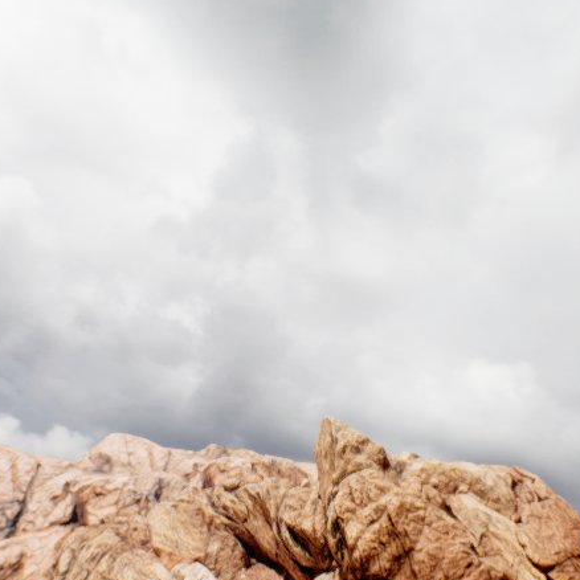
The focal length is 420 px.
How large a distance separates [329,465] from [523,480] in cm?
3587

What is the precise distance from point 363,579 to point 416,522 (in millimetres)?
10867

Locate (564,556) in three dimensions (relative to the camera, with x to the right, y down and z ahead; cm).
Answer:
(4105, 4104, 6216)

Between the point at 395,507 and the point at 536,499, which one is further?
the point at 536,499

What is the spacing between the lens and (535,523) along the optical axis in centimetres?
6648

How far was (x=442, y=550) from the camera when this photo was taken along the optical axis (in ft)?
190

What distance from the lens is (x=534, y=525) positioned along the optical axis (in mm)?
66427

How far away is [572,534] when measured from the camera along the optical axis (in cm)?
6439

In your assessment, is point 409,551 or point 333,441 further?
point 333,441

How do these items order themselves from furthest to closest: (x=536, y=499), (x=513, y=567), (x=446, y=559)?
(x=536, y=499) > (x=513, y=567) > (x=446, y=559)

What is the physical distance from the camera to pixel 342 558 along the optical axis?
63.0m

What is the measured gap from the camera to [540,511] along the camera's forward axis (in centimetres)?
6795

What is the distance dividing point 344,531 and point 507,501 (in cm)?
3457

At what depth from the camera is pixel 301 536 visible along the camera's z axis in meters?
79.8

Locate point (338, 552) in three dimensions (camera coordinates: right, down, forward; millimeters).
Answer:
(7405, 40789, 63401)

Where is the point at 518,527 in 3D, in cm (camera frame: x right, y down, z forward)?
(3694, 3970, 6741)

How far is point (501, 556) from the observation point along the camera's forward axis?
2450 inches

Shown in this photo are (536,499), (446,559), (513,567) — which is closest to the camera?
(446,559)

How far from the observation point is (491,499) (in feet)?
238

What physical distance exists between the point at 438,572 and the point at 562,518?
82.8ft

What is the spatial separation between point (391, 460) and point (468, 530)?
18641 mm

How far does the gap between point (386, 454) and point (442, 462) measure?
11.2 m

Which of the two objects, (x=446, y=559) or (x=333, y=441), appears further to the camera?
(x=333, y=441)
